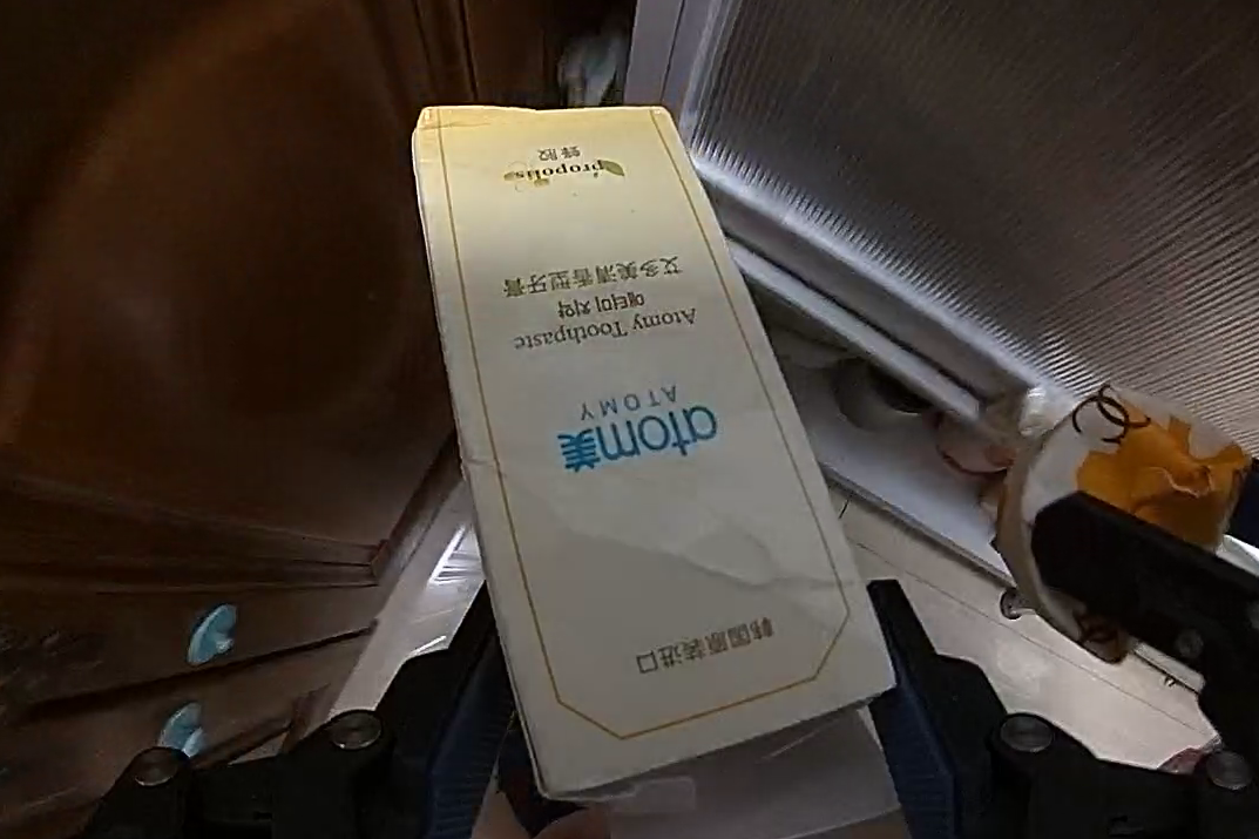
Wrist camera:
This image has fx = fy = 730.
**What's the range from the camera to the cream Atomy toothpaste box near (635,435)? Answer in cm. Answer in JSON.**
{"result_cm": 9.6}

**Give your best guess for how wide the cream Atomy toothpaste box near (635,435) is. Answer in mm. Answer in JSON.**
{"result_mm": 45}

